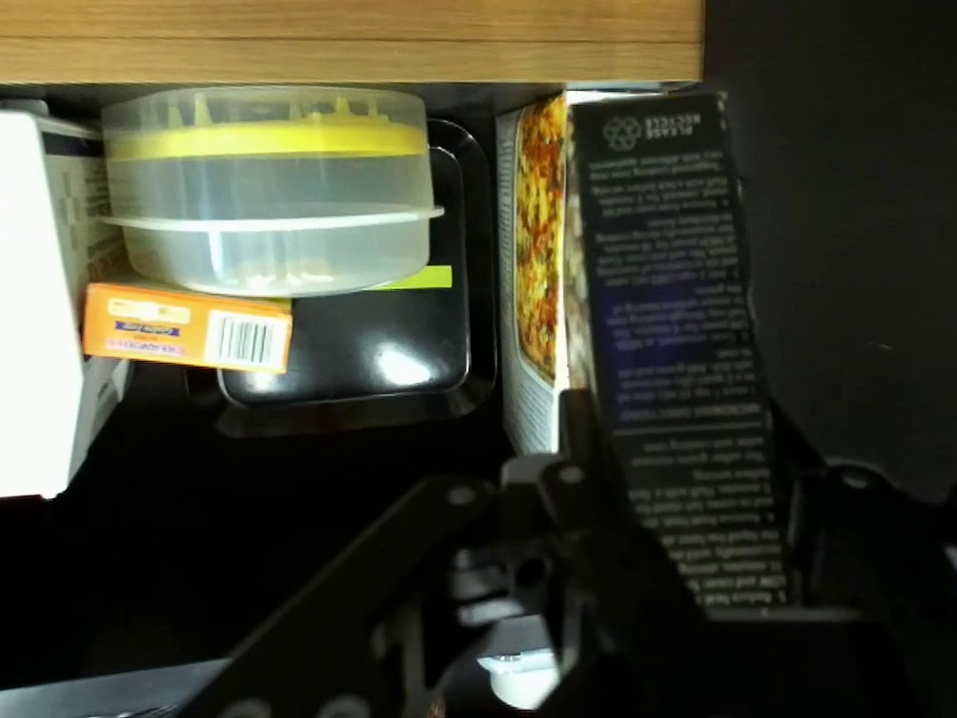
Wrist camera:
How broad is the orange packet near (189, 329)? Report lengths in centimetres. 4.0 cm
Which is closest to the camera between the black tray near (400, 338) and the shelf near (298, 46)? the shelf
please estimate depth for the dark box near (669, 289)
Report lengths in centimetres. 14.3 cm
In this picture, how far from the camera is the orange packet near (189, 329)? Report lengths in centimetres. 40.1 cm
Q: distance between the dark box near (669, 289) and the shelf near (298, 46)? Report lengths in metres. 0.277 m
